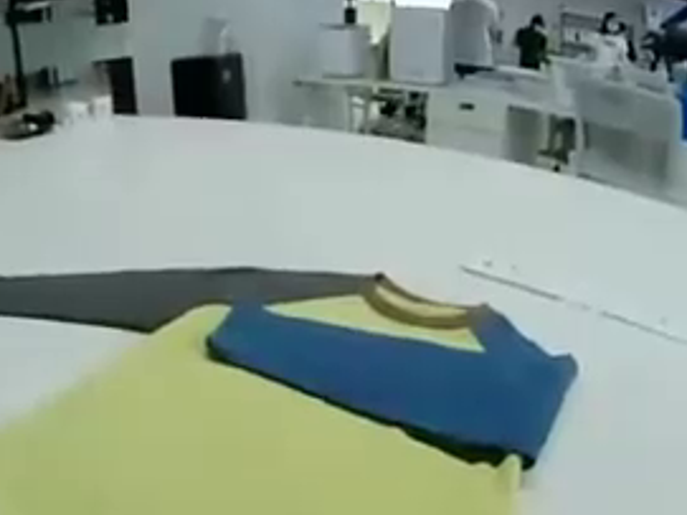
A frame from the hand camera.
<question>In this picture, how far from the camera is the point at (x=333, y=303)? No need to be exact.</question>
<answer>54cm</answer>
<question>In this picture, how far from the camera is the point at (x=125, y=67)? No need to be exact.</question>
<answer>339cm</answer>
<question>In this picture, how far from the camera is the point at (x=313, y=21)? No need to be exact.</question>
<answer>320cm</answer>
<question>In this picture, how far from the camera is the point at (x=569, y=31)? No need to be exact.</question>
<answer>607cm</answer>
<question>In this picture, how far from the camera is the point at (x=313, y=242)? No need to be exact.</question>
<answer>68cm</answer>
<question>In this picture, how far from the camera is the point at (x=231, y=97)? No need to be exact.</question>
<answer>286cm</answer>
